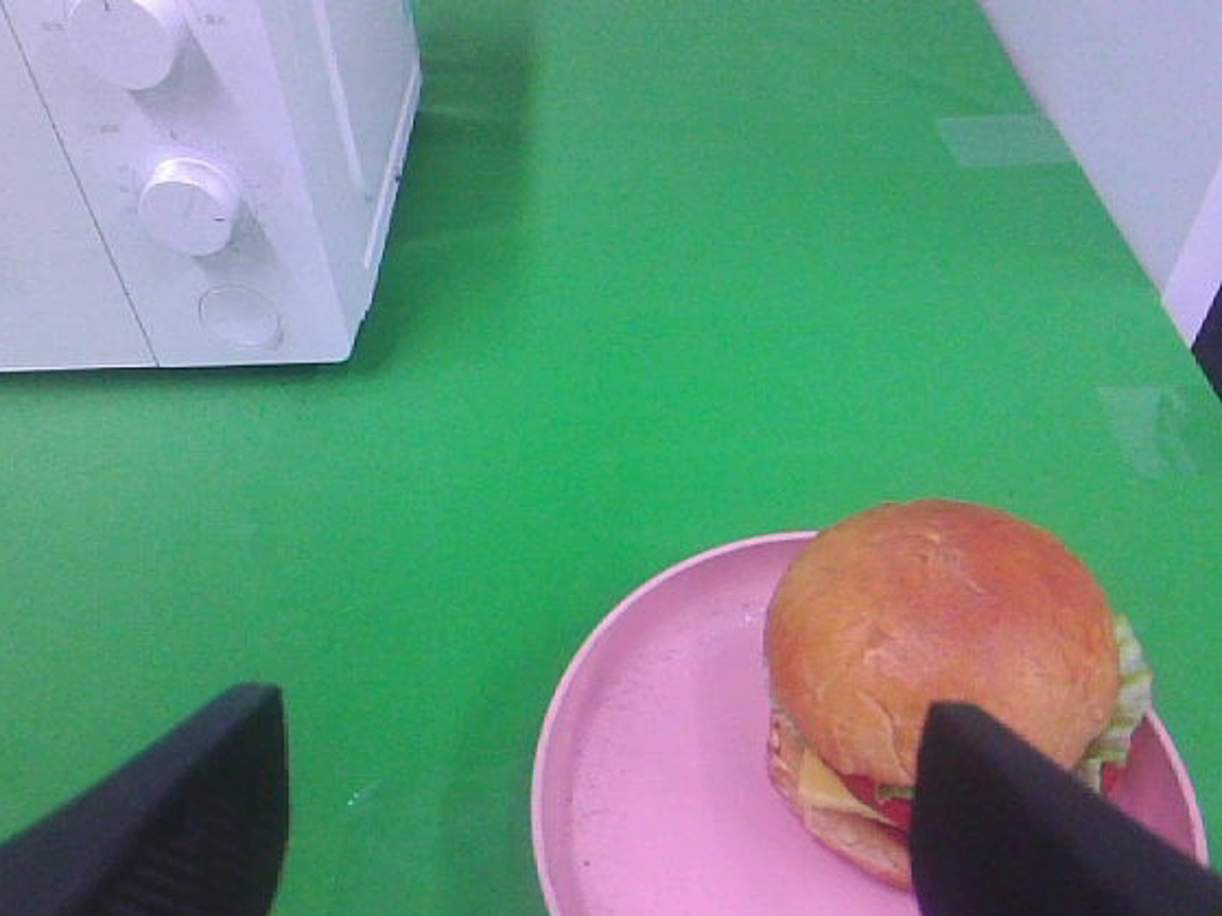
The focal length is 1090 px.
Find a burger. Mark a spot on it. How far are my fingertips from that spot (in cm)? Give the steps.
Where the fingertips would meet: at (612, 768), depth: about 12.0 cm
Burger: at (938, 659), depth: about 30.3 cm
Forward = object depth - fingertip depth = 30.3 - 12.0 = 18.3 cm
Right of the fingertips: about 9.0 cm
Down from the fingertips: about 1.7 cm
Straight-line distance = sqrt(forward^2 + right^2 + down^2) = sqrt(18.3^2 + 9.0^2 + 1.7^2) = 20.5 cm
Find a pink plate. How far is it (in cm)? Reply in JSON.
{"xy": [654, 831], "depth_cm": 36.6}
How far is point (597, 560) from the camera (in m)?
0.445
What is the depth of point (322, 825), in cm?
37.5
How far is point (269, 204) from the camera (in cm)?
45.0
